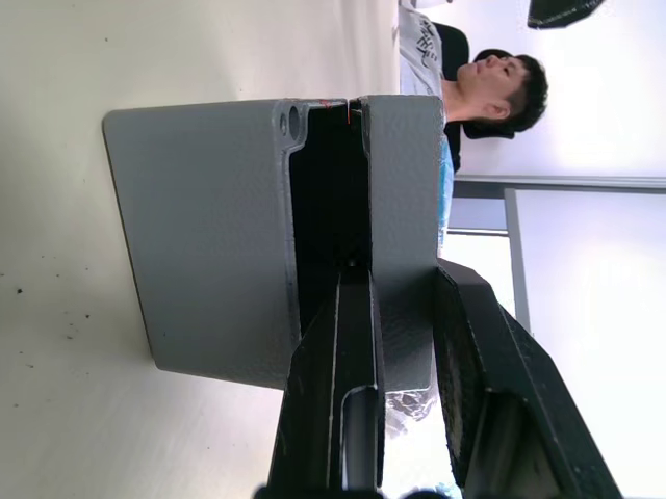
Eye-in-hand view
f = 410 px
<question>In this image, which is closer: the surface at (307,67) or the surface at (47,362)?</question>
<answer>The surface at (47,362) is closer to the camera.</answer>
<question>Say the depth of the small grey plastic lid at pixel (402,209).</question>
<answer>Maybe 8.8 cm.</answer>
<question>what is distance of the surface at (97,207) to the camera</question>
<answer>Approximately 8.9 cm.</answer>
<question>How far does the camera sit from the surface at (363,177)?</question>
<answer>9.4 cm or so.</answer>
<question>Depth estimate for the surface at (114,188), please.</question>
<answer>The depth is 9.3 cm.</answer>
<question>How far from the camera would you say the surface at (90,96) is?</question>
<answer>I'd say 8.6 cm.</answer>
